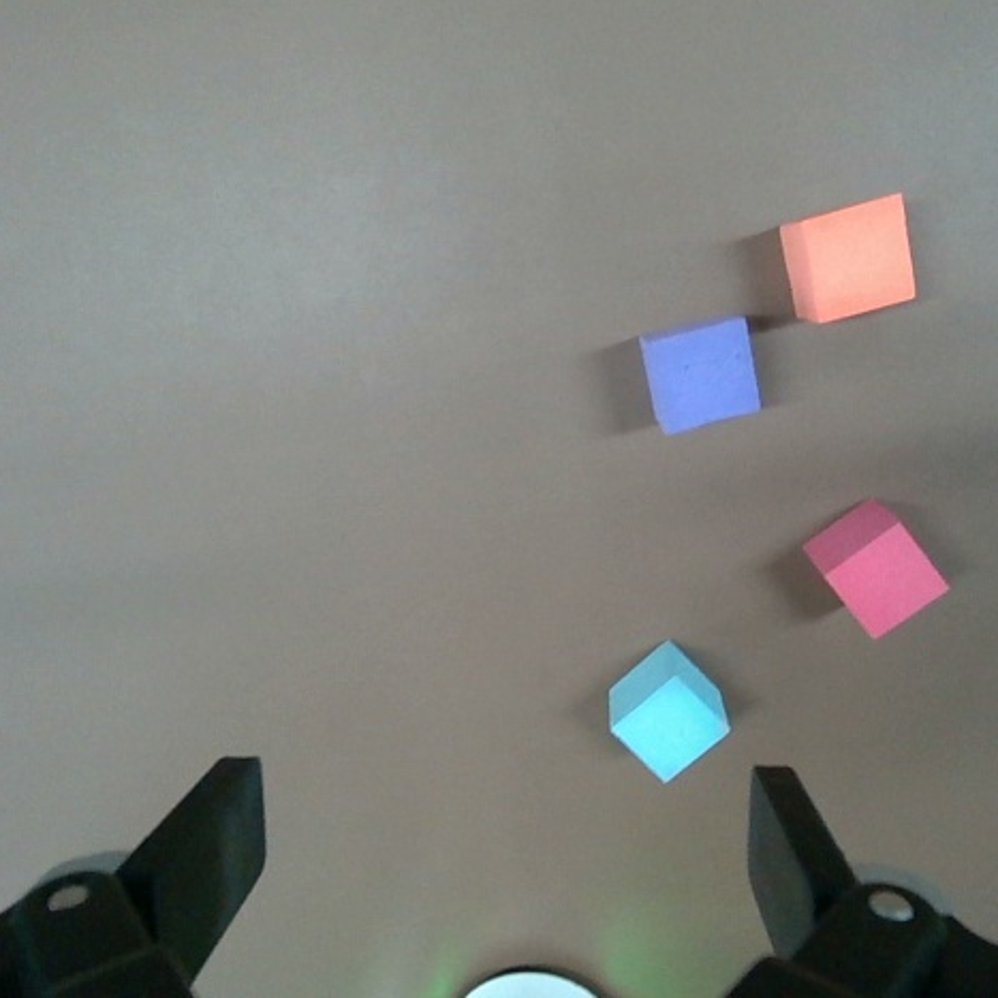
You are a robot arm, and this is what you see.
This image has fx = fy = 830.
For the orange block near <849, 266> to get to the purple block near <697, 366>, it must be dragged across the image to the left.
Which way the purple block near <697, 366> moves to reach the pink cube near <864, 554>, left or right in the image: right.
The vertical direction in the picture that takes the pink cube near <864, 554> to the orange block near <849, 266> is up.
